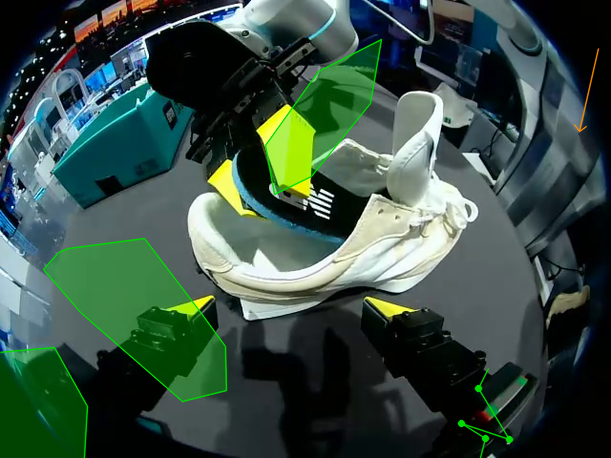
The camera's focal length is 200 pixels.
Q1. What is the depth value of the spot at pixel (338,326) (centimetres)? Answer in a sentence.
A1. In this image, the depth of the spot at pixel (338,326) is roughly 17.3 centimetres.

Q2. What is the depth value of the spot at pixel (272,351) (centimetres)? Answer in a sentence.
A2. Looking through the camera, the spot at pixel (272,351) is about 16.2 centimetres away.

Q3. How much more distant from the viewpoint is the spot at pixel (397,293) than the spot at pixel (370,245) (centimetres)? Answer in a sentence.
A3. Relative to the camera, the spot at pixel (397,293) is deeper than the spot at pixel (370,245) by 6.7 centimetres.

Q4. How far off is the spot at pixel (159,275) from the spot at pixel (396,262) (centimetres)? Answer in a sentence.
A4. distance from the spot at pixel (396,262) to the spot at pixel (159,275) is roughly 25.5 centimetres

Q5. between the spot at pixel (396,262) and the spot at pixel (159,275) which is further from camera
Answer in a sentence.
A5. Of the spot at pixel (396,262) and the spot at pixel (159,275), the more remote from the camera is the spot at pixel (159,275).

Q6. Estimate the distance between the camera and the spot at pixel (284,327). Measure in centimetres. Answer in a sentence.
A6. The spot at pixel (284,327) sits 17.4 centimetres from the camera.

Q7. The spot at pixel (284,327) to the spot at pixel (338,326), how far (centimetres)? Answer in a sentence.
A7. The spot at pixel (338,326) lies at a distance from the spot at pixel (284,327) of about 5.1 centimetres.

